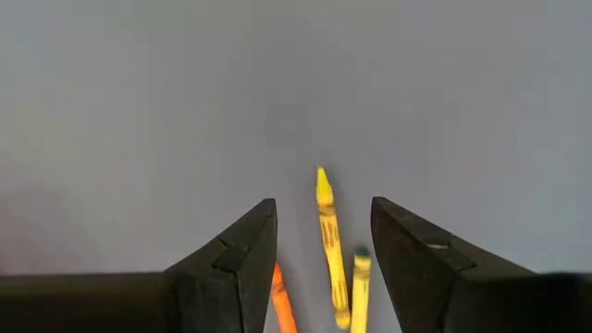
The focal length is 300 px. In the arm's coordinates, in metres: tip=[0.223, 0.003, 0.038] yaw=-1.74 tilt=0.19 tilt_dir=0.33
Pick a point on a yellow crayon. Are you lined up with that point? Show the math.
Yellow crayon: at (326, 235)
Where the gripper would land: (324, 188)
Error right in the image ≈ 0.001 m
Error up in the image ≈ -0.025 m
Image right, in the arm's axes = (cos(yaw), sin(yaw)) = (cos(-1.74), sin(-1.74)) = (-0.168, -0.986)
Image up, in the arm's axes = (-sin(yaw), cos(yaw)) = (0.986, -0.168)
Move = error right * image right + error up * image up = 0.001 * (-0.168, -0.986) + (-0.025) * (0.986, -0.168) = (-0.025, 0.003) m
New position = tip + move = (0.223, 0.003) + (-0.025, 0.003) = (0.198, 0.006) m
Length of the move = sqrt((-0.025)^2 + 0.003^2) = 0.025 m
Lined up (within 0.02 m)? 0.025 >= 0.02, so no
